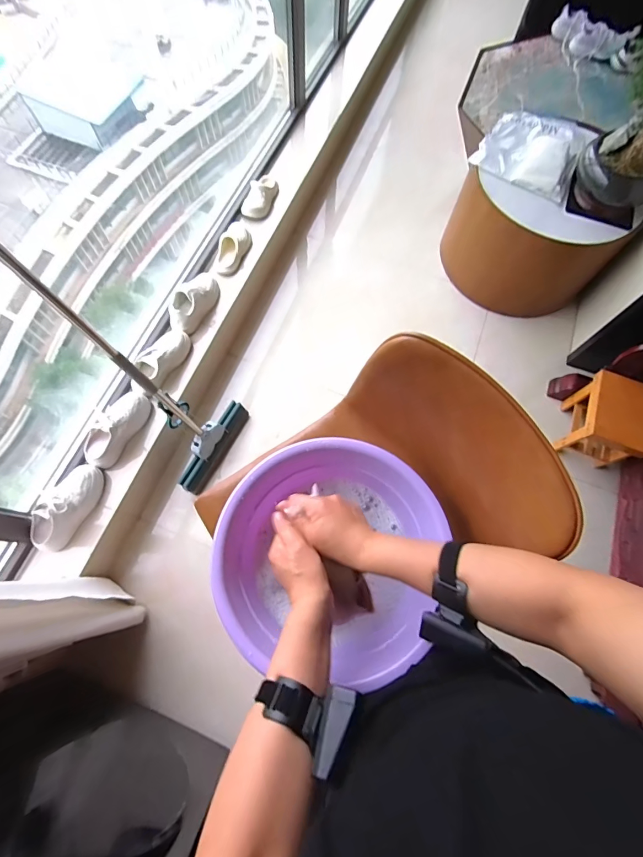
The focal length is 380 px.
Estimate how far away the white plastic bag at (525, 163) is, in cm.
146.7
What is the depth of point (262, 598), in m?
0.513
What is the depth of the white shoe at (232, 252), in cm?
159.9
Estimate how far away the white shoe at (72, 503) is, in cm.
119.0
